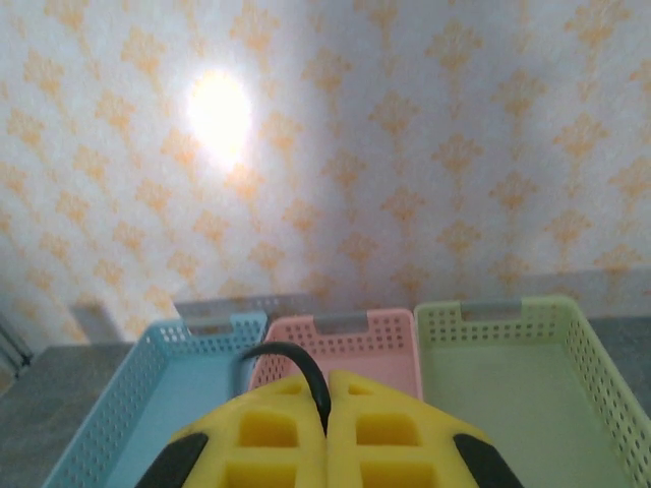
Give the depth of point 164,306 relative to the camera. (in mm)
It's 696 millimeters away.
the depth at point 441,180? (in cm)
About 51.8 centimeters.
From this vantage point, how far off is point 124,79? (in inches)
It's roughly 19.5 inches from the lens.
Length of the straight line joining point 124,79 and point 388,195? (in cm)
Close to 36.8 centimeters.
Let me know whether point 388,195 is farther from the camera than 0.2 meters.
yes
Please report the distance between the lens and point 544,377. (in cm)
It's roughly 52.0 centimeters from the lens.
